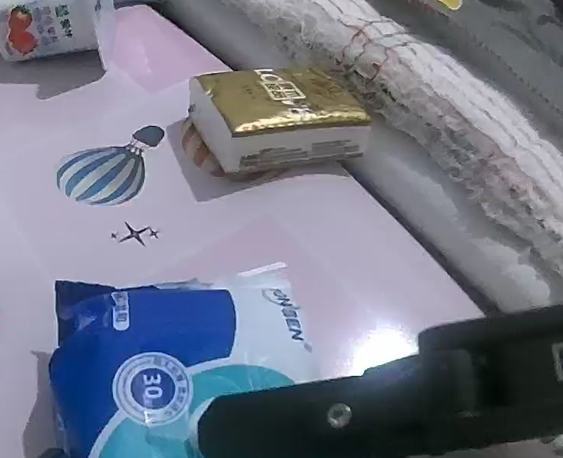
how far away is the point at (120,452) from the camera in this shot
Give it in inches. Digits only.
5

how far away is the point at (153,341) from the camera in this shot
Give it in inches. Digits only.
6

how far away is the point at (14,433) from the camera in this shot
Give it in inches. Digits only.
7

